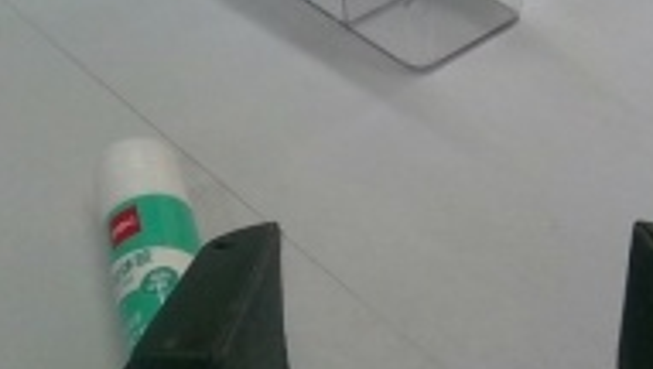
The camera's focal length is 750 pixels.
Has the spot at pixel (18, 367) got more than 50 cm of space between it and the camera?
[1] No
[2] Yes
1
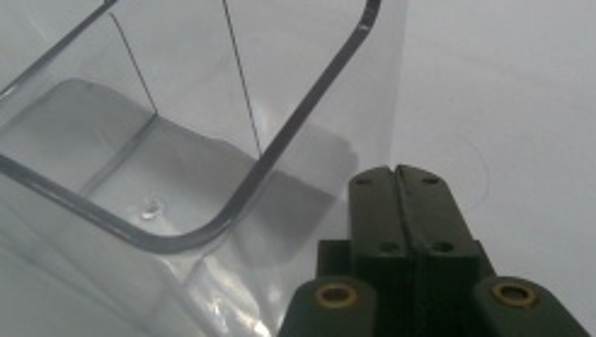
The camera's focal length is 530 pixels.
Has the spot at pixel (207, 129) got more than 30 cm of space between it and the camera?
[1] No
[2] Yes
1
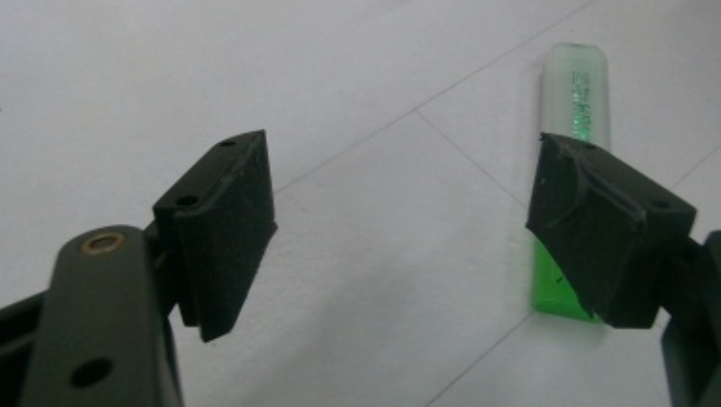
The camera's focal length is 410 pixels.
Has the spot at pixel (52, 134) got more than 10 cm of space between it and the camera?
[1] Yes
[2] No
1
